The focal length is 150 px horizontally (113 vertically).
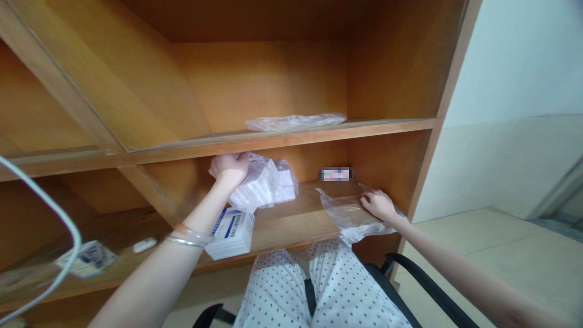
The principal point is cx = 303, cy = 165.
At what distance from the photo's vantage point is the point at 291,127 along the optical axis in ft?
1.113

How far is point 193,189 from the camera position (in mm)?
340

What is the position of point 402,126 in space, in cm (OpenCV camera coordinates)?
(18.4, -9.7, 27.6)

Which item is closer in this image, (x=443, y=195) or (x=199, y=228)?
(x=199, y=228)

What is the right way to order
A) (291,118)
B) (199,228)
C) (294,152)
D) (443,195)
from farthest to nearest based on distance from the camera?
(443,195) → (294,152) → (291,118) → (199,228)

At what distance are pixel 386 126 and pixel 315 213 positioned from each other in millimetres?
374

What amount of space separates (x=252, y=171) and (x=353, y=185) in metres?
0.439

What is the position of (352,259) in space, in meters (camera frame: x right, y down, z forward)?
(0.154, 0.390, 0.468)

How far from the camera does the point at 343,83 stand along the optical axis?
534 millimetres

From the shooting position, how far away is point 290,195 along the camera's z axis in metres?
0.553

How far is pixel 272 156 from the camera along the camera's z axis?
2.076 ft

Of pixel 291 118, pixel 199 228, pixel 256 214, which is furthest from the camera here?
pixel 256 214

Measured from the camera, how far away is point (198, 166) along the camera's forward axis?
374 mm

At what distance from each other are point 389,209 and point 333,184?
259 millimetres

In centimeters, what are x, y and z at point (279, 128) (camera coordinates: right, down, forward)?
(-5.7, -11.3, 34.2)

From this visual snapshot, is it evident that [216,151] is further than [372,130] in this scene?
No

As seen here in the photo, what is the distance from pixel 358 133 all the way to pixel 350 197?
0.362 metres

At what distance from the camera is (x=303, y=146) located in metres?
0.640

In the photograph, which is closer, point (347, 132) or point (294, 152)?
point (347, 132)

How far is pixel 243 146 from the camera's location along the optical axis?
23.0cm

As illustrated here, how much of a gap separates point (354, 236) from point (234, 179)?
0.343 meters

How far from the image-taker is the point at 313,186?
639 mm

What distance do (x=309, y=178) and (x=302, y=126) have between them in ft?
1.359
